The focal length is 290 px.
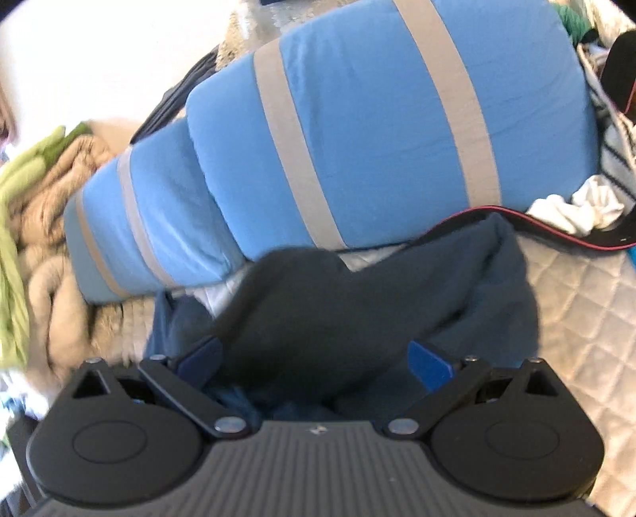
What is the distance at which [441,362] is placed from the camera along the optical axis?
0.306 feet

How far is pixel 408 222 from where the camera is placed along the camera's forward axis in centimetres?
36.1

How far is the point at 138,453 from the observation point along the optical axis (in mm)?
42

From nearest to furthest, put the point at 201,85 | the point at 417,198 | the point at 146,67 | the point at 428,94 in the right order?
1. the point at 428,94
2. the point at 417,198
3. the point at 201,85
4. the point at 146,67

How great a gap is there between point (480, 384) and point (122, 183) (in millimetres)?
680

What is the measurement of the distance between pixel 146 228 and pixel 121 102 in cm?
62.6

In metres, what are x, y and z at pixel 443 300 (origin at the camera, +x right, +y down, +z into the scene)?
(0.099, 0.026, 0.211)

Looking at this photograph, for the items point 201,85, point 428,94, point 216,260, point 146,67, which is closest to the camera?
point 428,94

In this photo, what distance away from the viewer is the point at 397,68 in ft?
0.894

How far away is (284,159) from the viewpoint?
383mm

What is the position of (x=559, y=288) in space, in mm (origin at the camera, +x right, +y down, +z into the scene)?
(260, 22, 233)

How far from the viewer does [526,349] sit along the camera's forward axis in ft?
0.577

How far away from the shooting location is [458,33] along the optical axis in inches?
8.76

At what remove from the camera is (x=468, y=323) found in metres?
0.200

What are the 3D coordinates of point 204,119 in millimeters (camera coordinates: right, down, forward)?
(-178, -239, 411)

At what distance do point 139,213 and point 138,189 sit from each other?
0.051 meters

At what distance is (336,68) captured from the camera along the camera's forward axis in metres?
0.301

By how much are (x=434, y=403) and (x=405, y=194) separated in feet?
1.040

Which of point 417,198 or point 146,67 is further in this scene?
point 146,67

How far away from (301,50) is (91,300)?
0.873 meters

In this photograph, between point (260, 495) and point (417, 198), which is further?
point (417, 198)

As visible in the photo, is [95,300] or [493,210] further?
[95,300]

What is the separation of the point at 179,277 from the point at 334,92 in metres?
0.472
